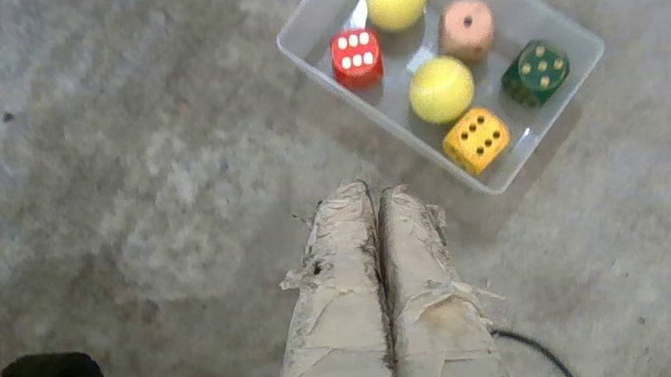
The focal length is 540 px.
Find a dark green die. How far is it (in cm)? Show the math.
Position in the image: (535, 73)
Edge pixels: (516, 57), (557, 89)
Apparent size = sqrt((557 - 516)**2 + (89 - 57)**2) = 52 px
Physical size ~ 5.0 cm
Depth = focal length * physical size / apparent size = 540 * 5.0 / 52 = 51.9 cm
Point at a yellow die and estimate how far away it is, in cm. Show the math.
Position in the image: (476, 138)
Edge pixels: (454, 162), (498, 118)
Apparent size = sqrt((498 - 454)**2 + (162 - 118)**2) = 62 px
Physical size ~ 5.8 cm
Depth = focal length * physical size / apparent size = 540 * 5.8 / 62 = 50.5 cm
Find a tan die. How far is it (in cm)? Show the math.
Position in the image: (465, 29)
Edge pixels: (440, 31), (494, 31)
Apparent size = 494 - 440 = 54 px
Physical size ~ 5.1 cm
Depth = focal length * physical size / apparent size = 540 * 5.1 / 54 = 51.0 cm
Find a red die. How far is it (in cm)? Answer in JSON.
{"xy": [356, 57], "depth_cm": 52.8}
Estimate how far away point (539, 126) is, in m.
0.547
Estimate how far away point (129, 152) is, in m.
0.597
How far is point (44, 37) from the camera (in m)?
0.614
